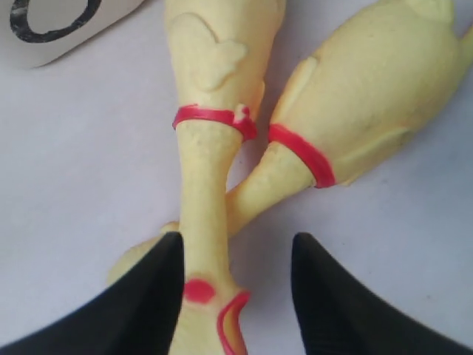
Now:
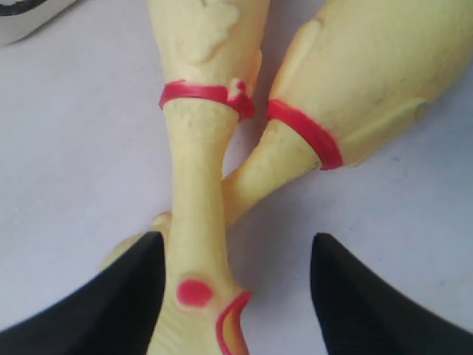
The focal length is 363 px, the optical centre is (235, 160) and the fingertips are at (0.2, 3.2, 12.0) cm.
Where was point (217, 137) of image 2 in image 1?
[223, 154]
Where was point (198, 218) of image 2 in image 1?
[203, 225]
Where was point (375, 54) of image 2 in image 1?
[364, 88]
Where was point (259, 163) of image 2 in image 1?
[259, 179]
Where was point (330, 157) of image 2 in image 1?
[324, 176]
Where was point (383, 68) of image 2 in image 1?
[371, 100]
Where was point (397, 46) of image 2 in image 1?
[383, 82]
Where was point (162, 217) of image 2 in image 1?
[169, 226]
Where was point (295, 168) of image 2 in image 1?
[291, 185]
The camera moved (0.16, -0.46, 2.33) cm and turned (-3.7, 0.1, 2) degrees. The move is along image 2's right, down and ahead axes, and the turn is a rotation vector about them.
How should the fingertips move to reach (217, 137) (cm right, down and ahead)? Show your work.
In image 1: (223, 154)
Lens distortion: small
Without the rotation = (223, 154) rotated by (3.7, -0.1, -2) degrees = (222, 131)
Parallax in y = 131 - 137 = -6 px, too small to triangulate
Depth by eye ~ 18.1 cm
Right of the camera = (x - centre x) * depth / focal length = (217 - 235) * 18.1 / 363 = -0.9 cm
Down from the camera = (y - centre y) * depth / focal length = (137 - 160) * 18.1 / 363 = -1.1 cm
From the fingertips = (right, down, depth) - fingertips = (-0.9, -1.1, 18.1) - (0.2, 3.2, 12.0) = (-1.1, -4.3, 6.1) cm
Would closing now pinch that exact spot? no
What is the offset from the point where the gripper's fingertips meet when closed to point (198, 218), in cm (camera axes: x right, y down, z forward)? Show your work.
In image 1: (203, 225)
Lens distortion: small
Without the rotation = (203, 225) rotated by (3.7, -0.1, -2) degrees = (205, 202)
Parallax in y = 202 - 218 = -16 px
Pixels from centre = 202 - 160 = 42 px
Depth = (focal length * move down - pixels from centre * move ahead) / parallax = (363 * (-0.46) - 42 * 2.33) / (-16) = (-166.98 - 97.86) / (-16) = -264.84 / (-16) = 16.6 cm
Right of the camera = (x - centre x) * depth / focal length = (198 - 235) * 16.6 / 363 = -1.7 cm
Down from the camera = (y - centre y) * depth / focal length = (218 - 160) * 16.6 / 363 = 2.7 cm
From the fingertips = (right, down, depth) - fingertips = (-1.7, 2.7, 16.6) - (0.2, 3.2, 12.0) = (-1.9, -0.5, 4.6) cm
Would closing now pinch that exact spot? no
